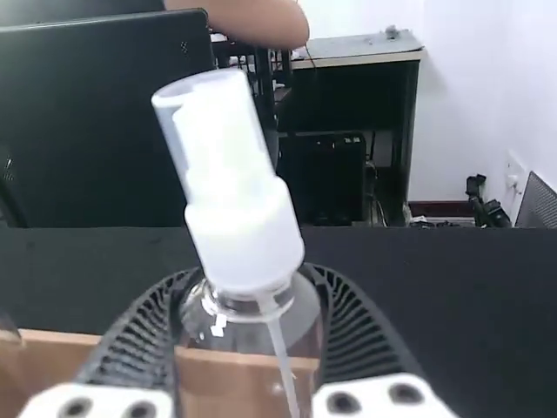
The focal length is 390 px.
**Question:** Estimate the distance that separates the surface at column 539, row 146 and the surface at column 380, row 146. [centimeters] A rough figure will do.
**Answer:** About 67 centimeters apart.

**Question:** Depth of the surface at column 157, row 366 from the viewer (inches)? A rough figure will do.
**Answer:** 3 inches or so.

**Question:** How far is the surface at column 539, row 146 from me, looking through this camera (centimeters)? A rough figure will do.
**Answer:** 101 centimeters from the camera.

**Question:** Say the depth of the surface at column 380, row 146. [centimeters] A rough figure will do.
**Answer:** Approximately 163 centimeters.

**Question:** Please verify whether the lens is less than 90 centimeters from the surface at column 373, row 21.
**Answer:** No.

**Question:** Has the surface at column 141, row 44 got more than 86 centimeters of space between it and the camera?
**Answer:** No.

